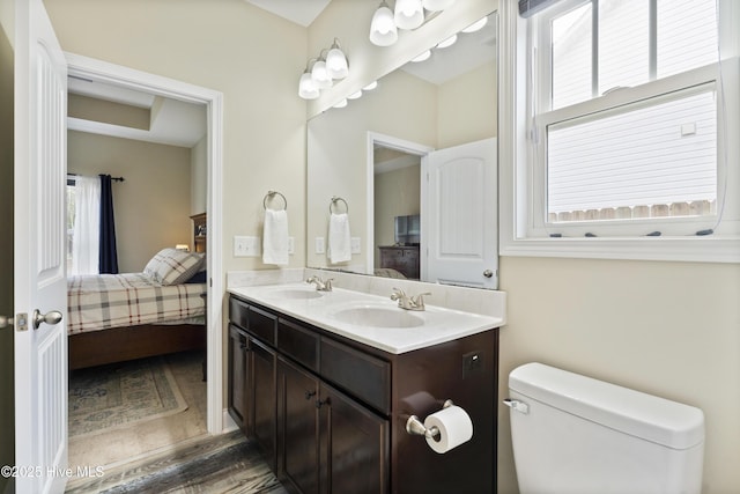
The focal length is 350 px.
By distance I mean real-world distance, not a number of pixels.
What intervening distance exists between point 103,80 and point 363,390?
197 centimetres

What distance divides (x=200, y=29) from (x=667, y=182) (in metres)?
2.32

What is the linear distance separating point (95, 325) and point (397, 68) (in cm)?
278

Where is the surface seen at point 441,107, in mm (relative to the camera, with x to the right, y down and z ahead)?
(310, -610, 1541)

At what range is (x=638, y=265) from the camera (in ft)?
3.16

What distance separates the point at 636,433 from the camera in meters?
0.81

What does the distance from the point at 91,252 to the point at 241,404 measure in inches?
173

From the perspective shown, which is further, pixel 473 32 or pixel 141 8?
pixel 141 8

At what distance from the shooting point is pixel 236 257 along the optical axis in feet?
7.00

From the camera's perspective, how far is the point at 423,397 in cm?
104

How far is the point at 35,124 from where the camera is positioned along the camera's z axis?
113cm

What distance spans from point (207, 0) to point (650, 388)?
2.68 meters

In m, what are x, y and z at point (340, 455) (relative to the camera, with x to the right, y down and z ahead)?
(-0.10, 0.68, 1.16)

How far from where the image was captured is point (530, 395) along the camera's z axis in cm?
101

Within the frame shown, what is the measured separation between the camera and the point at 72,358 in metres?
2.64

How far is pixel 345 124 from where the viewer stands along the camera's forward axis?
2.15 meters

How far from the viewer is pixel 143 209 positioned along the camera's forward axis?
5.29 metres

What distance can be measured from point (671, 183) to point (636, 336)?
1.40 ft

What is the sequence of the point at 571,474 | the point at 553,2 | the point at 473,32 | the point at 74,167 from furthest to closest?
the point at 74,167 > the point at 473,32 > the point at 553,2 > the point at 571,474

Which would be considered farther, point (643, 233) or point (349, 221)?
point (349, 221)

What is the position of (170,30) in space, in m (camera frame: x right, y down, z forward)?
(-1.08, -1.17, 1.92)

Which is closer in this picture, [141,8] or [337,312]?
[337,312]

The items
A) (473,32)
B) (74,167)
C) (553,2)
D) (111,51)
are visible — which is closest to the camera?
(553,2)
